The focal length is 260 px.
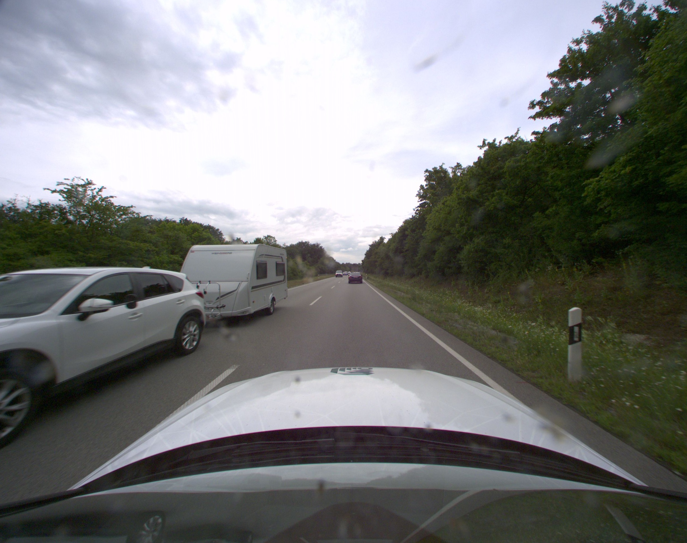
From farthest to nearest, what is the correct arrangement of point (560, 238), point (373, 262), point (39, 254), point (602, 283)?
point (373, 262) > point (39, 254) > point (560, 238) > point (602, 283)

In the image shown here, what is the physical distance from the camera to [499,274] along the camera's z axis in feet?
40.8

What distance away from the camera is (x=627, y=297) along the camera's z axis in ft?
23.0

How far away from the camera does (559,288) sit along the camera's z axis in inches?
375

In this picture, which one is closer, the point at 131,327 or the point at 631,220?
the point at 131,327

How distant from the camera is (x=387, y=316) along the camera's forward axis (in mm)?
8756

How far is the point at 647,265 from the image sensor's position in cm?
766

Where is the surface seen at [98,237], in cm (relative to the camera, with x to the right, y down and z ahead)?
(-1993, -257, 2047)

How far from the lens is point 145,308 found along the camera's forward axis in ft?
12.9

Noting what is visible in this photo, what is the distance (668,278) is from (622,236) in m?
2.05

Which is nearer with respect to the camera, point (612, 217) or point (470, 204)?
point (612, 217)

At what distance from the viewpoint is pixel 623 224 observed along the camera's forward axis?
7.23m

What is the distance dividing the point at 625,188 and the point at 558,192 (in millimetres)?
3531

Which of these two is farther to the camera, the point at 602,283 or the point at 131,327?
the point at 602,283

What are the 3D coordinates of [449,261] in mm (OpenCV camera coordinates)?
(7307, -630, 18628)

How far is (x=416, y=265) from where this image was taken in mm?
30233

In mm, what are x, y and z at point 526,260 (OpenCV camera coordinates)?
(8614, -452, 12430)

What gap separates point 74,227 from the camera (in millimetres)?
17574

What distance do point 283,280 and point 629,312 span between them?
35.9 feet

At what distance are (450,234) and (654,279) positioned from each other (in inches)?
584

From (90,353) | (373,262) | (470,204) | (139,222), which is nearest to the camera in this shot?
(90,353)

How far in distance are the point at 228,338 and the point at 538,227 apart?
13.0m

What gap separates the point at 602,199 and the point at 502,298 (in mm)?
4819
